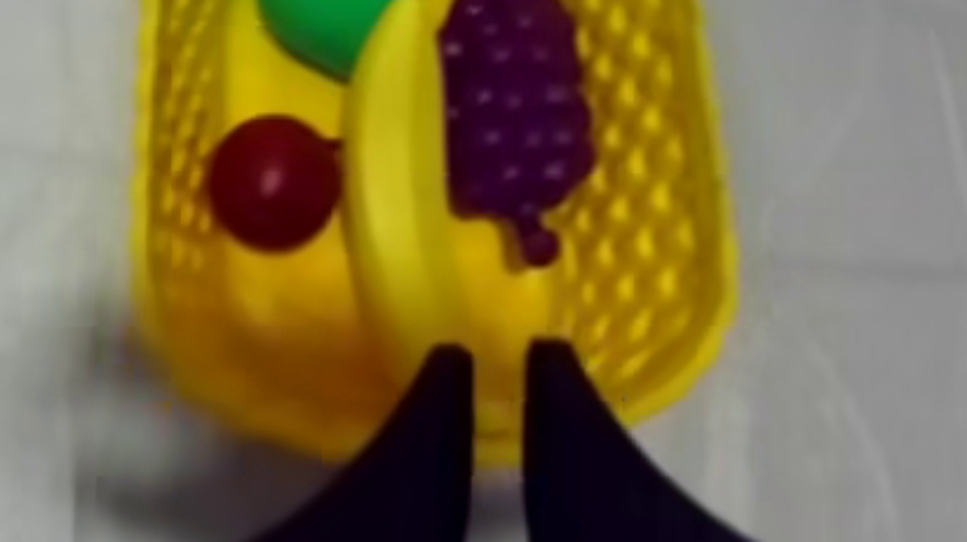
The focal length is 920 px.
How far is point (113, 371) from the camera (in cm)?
29.6
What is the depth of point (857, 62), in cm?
44.1
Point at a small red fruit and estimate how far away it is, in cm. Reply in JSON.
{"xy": [271, 167], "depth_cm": 29.4}
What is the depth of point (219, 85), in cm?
32.8
